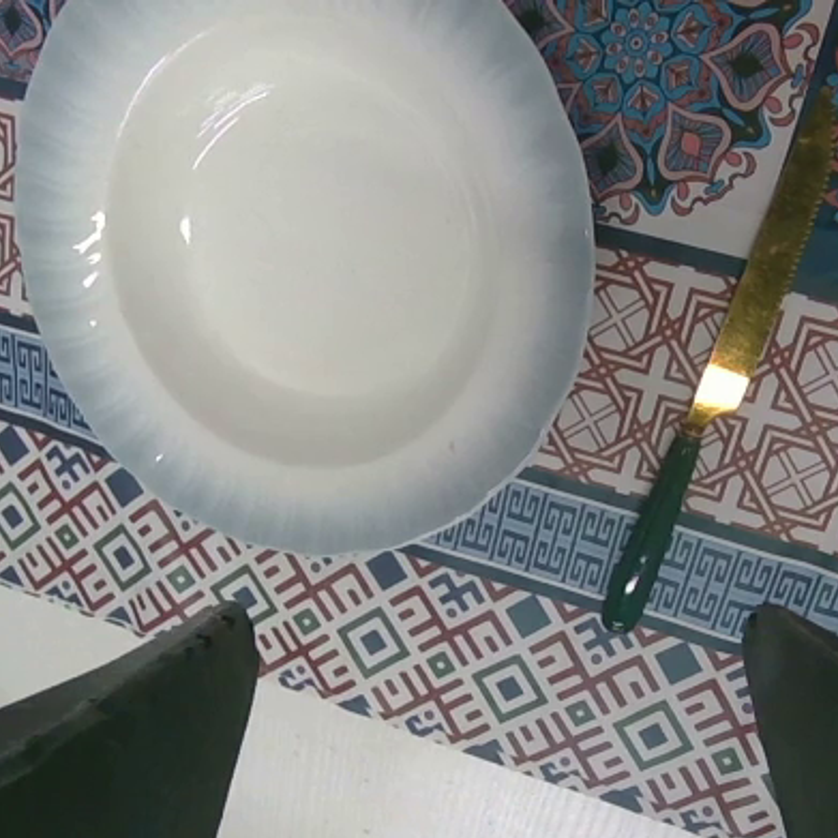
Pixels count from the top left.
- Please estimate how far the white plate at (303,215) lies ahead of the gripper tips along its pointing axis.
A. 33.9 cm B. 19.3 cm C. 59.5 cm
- B
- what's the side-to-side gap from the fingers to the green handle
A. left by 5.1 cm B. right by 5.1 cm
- B
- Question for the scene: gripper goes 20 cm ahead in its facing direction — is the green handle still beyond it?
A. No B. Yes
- A
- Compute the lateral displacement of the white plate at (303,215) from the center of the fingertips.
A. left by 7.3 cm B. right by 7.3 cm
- A
